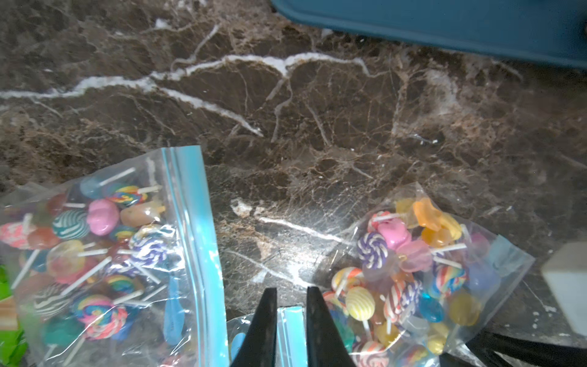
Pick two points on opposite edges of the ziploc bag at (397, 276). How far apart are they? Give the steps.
True size ≈ 12.5 cm
Edges: (349, 240), (475, 334)
Apparent size = √((475 - 349)² + (334 - 240)²) = 157 px
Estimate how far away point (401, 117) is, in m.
0.146
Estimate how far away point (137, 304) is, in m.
0.151
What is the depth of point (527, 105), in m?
0.141
